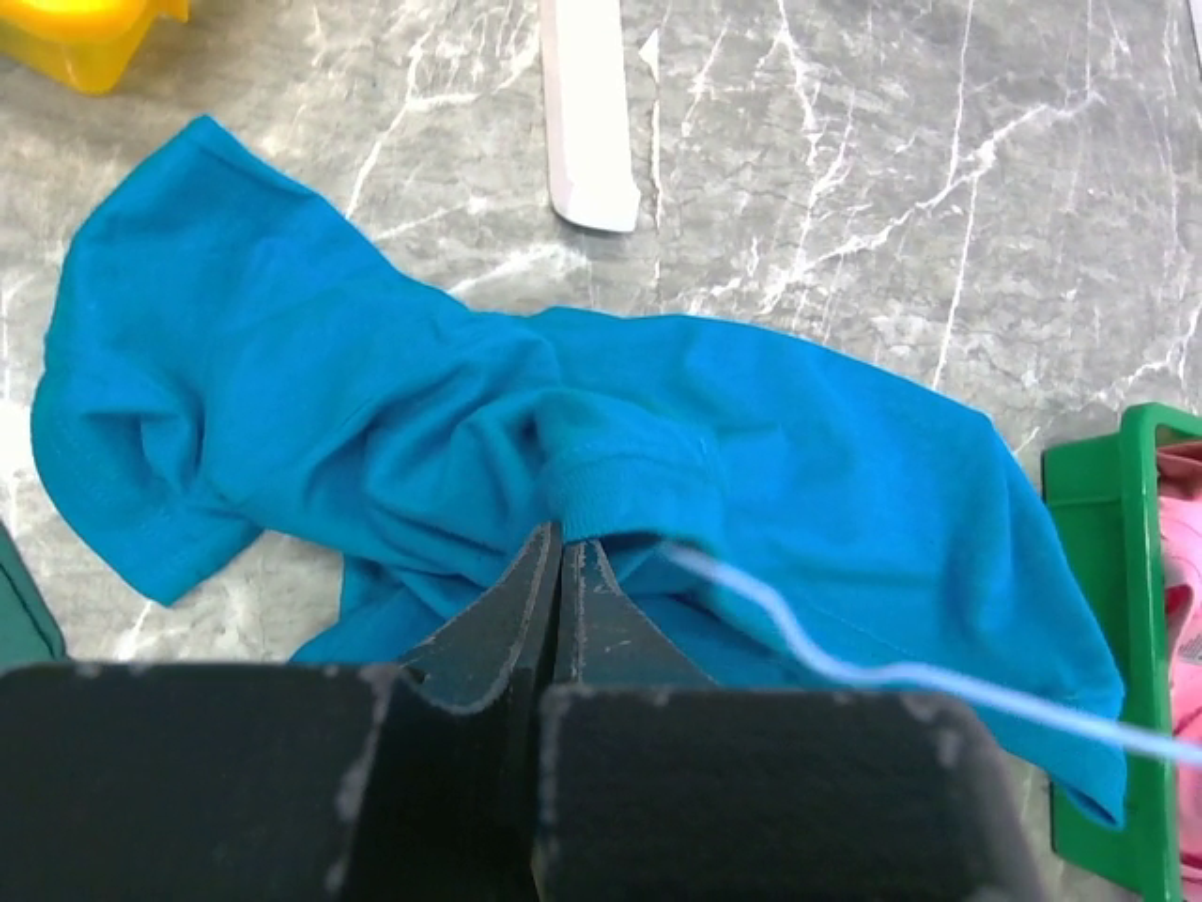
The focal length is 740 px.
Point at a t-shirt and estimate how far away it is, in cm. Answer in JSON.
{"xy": [564, 421], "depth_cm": 19.9}
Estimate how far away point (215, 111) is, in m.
0.25
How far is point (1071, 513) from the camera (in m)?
0.40
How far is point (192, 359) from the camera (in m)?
0.22
